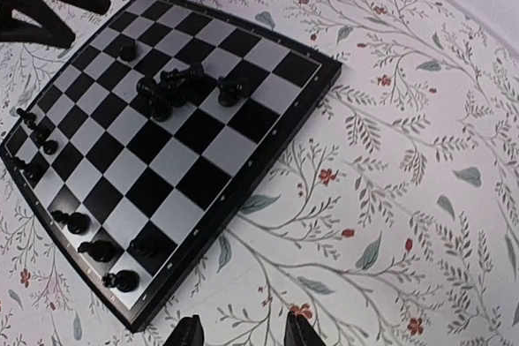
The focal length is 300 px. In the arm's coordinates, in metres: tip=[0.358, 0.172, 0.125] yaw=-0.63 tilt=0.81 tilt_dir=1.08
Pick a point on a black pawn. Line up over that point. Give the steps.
Black pawn: at (125, 280)
Spot straight below the gripper: (266, 303)
Offset right in the image: about -0.101 m
Offset up in the image: about 0.017 m
Image right, in the arm's axes = (cos(yaw), sin(yaw)) = (cos(-0.63), sin(-0.63)) = (0.808, -0.589)
Image up, in the arm's axes = (-sin(yaw), cos(yaw)) = (0.589, 0.808)
Move = offset right * image right + offset up * image up = -0.101 * (0.808, -0.589) + 0.017 * (0.589, 0.808) = (-0.072, 0.073) m
Target = tip + move = (0.358, 0.172) + (-0.072, 0.073) = (0.286, 0.245) m
Length of the move = sqrt((-0.072)^2 + 0.073^2) = 0.103 m
Lined up to begin with (within 0.02 m)? 0.103 >= 0.02, so no
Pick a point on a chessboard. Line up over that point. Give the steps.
Chessboard: at (119, 169)
Spot straight below the gripper: (266, 303)
Offset right in the image: about -0.117 m
Offset up in the image: about 0.108 m
Image right, in the arm's axes = (cos(yaw), sin(yaw)) = (cos(-0.63), sin(-0.63)) = (0.808, -0.589)
Image up, in the arm's axes = (-sin(yaw), cos(yaw)) = (0.589, 0.808)
Move = offset right * image right + offset up * image up = -0.117 * (0.808, -0.589) + 0.108 * (0.589, 0.808) = (-0.031, 0.156) m
Target = tip + move = (0.358, 0.172) + (-0.031, 0.156) = (0.327, 0.328) m
Length of the move = sqrt((-0.031)^2 + 0.156^2) = 0.159 m
Lined up to begin with (within 0.02 m)? 0.159 >= 0.02, so no
